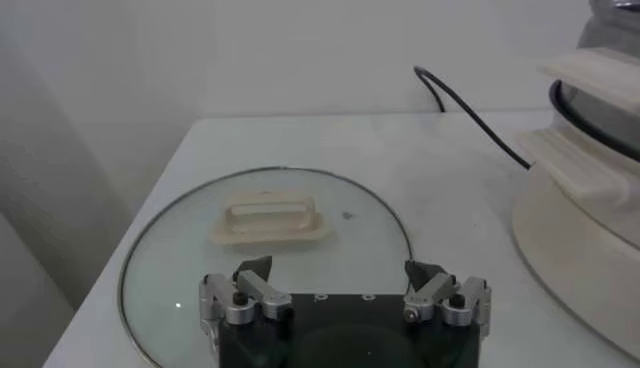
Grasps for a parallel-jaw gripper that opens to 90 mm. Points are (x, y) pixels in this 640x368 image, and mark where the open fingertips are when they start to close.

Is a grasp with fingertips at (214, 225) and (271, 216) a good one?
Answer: No

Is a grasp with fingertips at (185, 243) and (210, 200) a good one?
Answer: No

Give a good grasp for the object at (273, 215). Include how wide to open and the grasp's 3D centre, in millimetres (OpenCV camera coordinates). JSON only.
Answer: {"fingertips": [[281, 244], [320, 203]], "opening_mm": 63, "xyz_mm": [-17, 34, 302]}

